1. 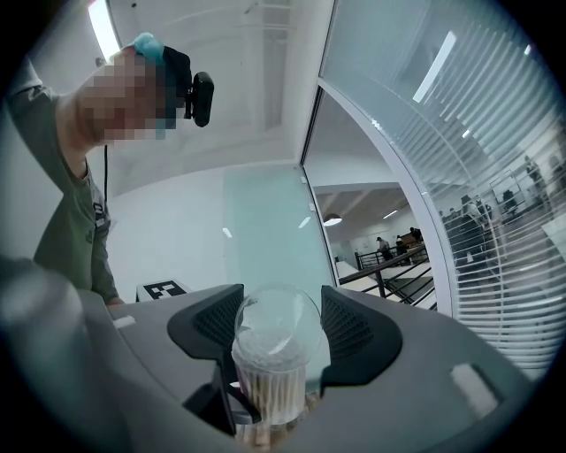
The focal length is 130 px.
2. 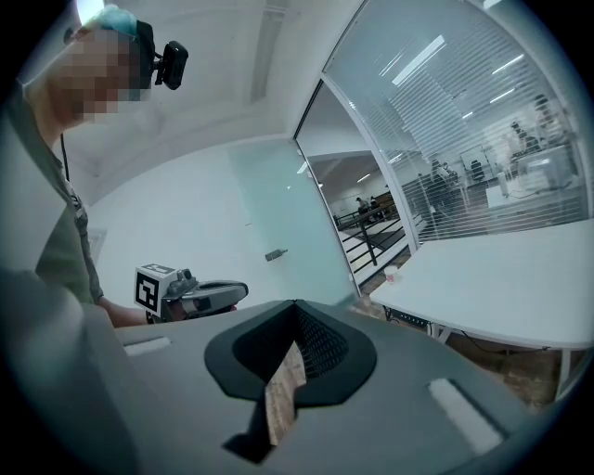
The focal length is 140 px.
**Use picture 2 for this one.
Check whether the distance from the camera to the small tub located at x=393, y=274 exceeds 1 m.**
no

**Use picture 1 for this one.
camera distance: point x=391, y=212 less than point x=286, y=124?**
no

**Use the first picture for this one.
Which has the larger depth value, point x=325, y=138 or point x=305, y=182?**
point x=325, y=138

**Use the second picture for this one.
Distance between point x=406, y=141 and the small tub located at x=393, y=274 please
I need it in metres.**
0.77 m

